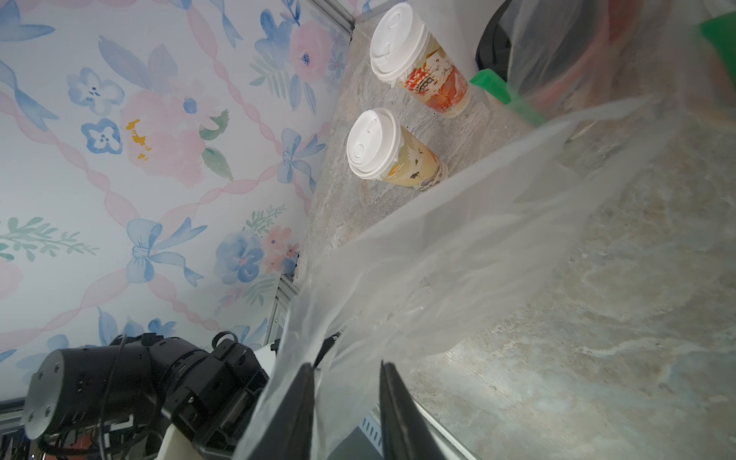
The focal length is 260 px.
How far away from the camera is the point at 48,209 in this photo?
0.475m

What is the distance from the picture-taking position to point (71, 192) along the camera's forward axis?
48.7cm

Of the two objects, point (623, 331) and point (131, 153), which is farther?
point (131, 153)

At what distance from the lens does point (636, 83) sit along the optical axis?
11.56 inches

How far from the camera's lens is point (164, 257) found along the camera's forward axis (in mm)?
608

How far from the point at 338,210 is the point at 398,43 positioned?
1.272 ft

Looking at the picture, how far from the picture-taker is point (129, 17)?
48.3 cm

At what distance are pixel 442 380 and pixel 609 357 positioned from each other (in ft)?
0.693

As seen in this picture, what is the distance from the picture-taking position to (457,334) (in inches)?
15.48

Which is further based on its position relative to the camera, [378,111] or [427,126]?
[427,126]

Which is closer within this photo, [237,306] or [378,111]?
[378,111]

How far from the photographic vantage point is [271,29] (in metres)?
0.640

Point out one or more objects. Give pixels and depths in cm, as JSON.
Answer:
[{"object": "cream-printed cup", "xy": [374, 143], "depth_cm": 33.4}, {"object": "orange-printed cup", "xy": [401, 43], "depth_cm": 32.0}]

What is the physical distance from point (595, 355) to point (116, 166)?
32.28 inches

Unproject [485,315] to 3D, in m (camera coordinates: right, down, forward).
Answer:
(0.194, 0.115, 0.372)

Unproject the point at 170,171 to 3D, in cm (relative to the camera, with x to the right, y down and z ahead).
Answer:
(-40.4, -12.1, 57.4)

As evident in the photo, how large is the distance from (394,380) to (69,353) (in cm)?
27.0

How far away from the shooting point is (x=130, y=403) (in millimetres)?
219
